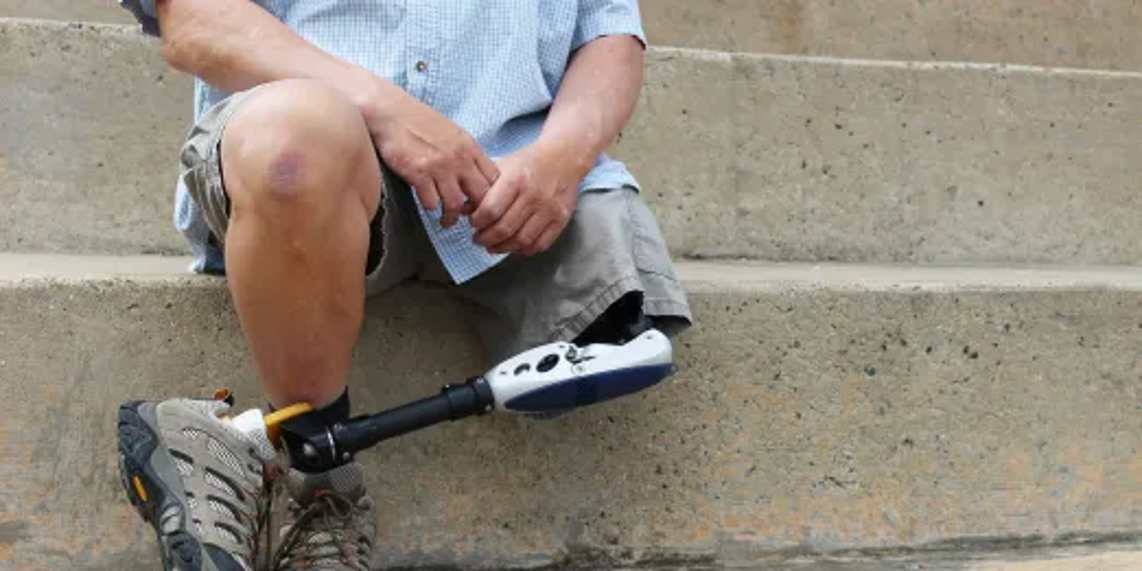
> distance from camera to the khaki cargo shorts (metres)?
1.63
